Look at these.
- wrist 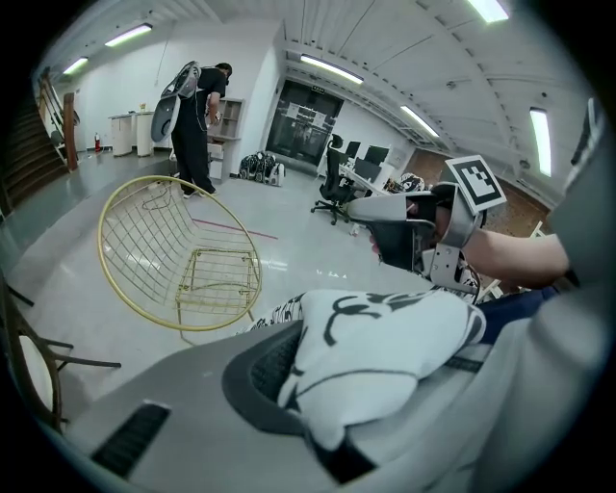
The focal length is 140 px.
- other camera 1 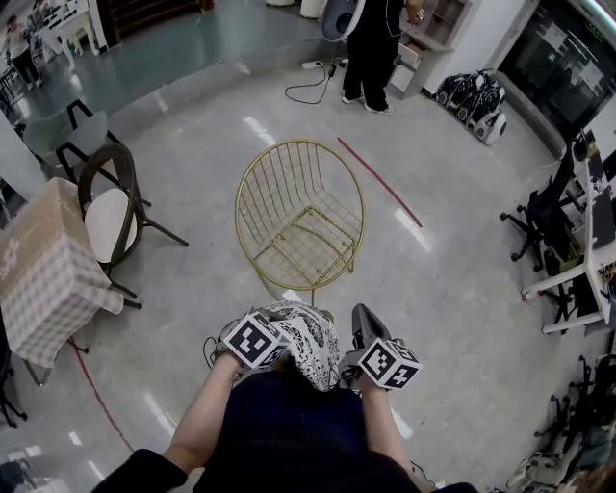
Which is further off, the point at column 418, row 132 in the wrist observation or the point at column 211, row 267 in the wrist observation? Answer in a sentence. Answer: It would be the point at column 418, row 132 in the wrist observation.
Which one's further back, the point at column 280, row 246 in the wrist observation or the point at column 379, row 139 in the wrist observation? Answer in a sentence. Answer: The point at column 379, row 139 in the wrist observation lies farther out.
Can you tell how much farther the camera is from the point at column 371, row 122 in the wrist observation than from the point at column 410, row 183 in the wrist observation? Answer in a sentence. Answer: The point at column 371, row 122 in the wrist observation is farther by 5.8 ft.
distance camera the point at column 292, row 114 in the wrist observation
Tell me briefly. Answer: About 11.2 ft.
